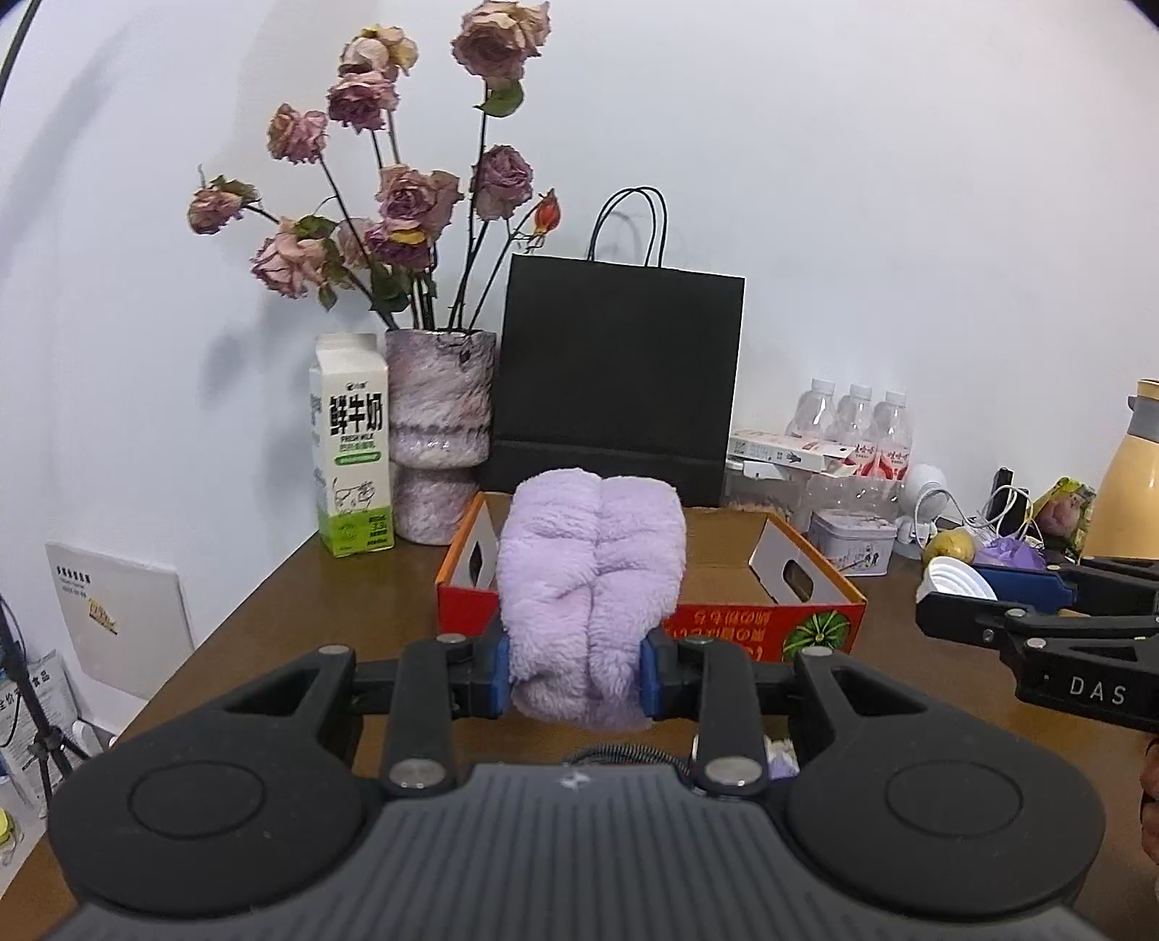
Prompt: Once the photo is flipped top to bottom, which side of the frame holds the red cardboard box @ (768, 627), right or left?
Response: right

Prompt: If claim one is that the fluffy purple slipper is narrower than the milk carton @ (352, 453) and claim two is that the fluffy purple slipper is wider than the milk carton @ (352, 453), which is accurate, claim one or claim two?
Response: claim one

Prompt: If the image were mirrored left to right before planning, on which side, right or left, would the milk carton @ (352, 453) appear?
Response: right

